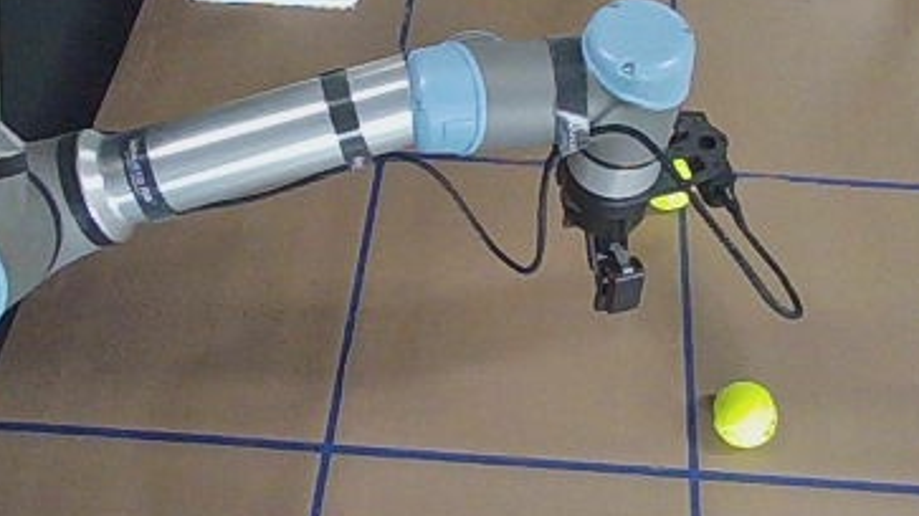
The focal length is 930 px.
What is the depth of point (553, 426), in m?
1.03
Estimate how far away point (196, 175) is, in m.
0.73
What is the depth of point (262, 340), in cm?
109.6
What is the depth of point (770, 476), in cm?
100.4
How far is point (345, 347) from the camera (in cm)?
108.7
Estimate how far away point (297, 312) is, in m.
1.12
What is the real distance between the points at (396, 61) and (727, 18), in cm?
79.1
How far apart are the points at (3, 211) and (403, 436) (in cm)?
53.4
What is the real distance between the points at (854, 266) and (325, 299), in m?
0.65
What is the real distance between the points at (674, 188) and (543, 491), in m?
0.43
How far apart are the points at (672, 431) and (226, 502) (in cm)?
48.5
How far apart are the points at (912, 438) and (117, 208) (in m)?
0.85
